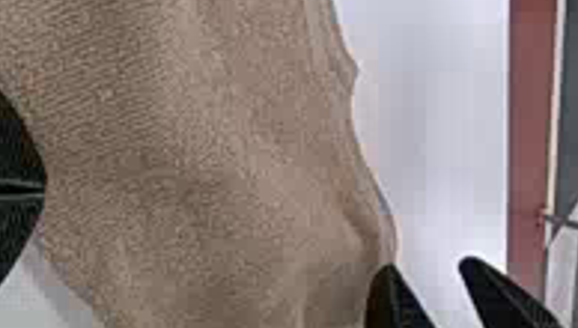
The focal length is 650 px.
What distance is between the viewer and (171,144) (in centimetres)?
22.8

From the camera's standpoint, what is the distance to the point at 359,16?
12.52 inches

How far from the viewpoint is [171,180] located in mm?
235

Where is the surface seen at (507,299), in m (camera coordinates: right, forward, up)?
(0.114, 0.342, -0.071)

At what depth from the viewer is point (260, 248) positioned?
0.27 meters

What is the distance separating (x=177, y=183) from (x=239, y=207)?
0.098ft

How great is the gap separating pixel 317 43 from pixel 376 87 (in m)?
0.07

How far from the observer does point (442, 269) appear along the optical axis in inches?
17.87

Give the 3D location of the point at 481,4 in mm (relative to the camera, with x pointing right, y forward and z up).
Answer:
(116, 406, 97)

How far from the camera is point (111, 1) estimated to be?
0.20 meters

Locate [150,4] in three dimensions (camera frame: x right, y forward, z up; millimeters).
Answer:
(-45, 206, 51)

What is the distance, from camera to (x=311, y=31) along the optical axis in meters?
0.28

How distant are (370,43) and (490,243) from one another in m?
0.24

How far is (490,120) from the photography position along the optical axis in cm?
45.3

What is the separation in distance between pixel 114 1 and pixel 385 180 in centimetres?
21.2

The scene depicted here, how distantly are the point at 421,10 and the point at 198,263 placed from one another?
193 millimetres

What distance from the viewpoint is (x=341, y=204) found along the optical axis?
0.32m
